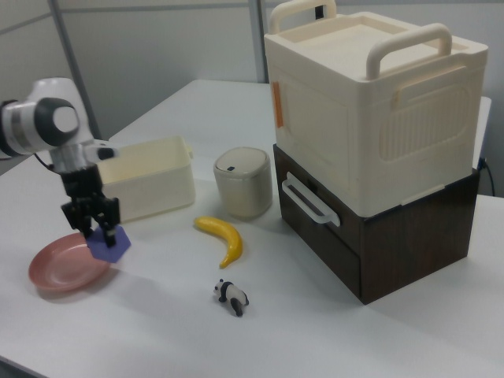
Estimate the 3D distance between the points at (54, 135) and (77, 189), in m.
0.147
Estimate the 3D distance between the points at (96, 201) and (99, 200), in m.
0.007
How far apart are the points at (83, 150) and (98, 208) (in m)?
0.124
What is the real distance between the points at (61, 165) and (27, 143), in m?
0.105
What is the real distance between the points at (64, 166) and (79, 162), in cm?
3.0
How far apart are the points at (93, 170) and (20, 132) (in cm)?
17.1
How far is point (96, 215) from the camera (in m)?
0.981
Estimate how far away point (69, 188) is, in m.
0.959
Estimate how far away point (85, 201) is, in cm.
99.0
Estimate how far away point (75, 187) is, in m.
0.955
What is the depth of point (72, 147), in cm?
93.1
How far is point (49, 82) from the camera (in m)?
0.898
